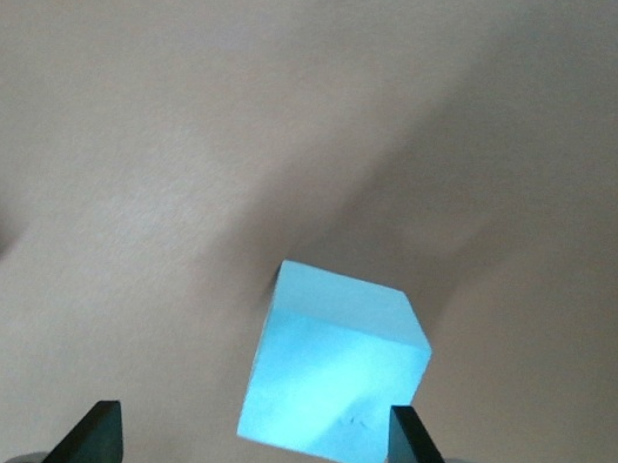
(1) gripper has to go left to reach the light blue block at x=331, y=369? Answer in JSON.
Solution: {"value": false}
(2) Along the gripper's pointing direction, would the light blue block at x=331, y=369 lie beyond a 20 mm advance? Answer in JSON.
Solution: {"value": false}
